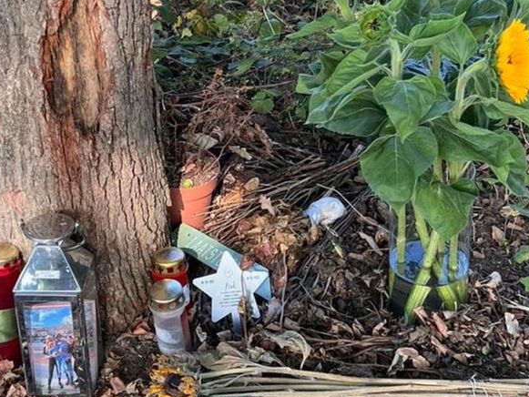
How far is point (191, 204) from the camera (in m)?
2.56
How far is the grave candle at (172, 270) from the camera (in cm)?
231.1
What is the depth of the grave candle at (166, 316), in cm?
225.4
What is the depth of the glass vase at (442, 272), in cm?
237.7
